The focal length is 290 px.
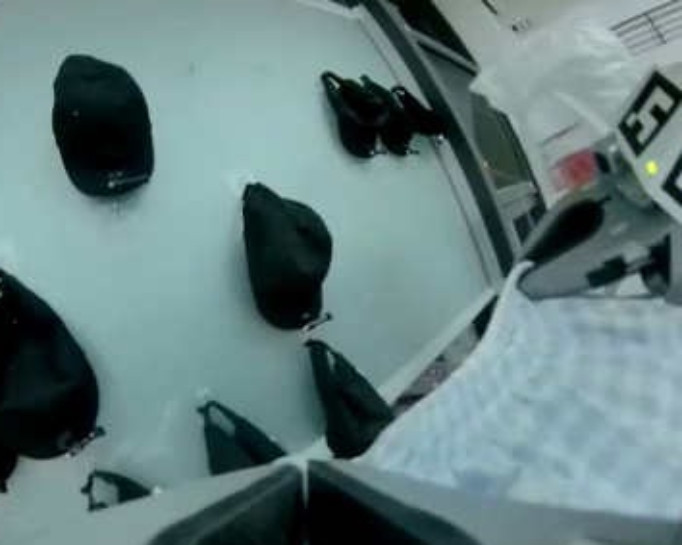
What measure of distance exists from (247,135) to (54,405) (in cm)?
55.3

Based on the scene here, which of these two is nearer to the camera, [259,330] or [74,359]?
[74,359]

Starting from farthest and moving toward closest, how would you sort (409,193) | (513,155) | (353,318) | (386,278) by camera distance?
(513,155) → (409,193) → (386,278) → (353,318)

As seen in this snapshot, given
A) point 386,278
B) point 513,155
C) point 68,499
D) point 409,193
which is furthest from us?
point 513,155

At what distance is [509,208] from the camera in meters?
1.195

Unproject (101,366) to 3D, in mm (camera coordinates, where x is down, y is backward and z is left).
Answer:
(121, -297, 322)

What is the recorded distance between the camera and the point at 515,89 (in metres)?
0.446

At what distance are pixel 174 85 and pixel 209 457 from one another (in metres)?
0.668

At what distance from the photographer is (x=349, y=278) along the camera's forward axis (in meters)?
0.614

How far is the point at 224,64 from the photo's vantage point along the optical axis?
0.557m

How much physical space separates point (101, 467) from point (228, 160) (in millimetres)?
544

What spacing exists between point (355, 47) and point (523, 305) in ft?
3.509

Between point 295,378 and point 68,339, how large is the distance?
35.5cm

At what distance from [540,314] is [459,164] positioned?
0.911m

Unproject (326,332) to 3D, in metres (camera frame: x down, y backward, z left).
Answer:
(0.113, -0.544, 0.026)

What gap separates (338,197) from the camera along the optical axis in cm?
65.2

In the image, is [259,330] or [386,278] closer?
[259,330]

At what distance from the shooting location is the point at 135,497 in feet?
0.821

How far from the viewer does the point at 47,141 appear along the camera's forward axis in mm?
308

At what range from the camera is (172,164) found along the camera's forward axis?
0.435 m

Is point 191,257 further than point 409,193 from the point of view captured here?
No

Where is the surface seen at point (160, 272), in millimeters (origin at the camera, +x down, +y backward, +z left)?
(-6, -385, 268)

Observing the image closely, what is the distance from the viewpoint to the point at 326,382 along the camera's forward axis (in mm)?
471
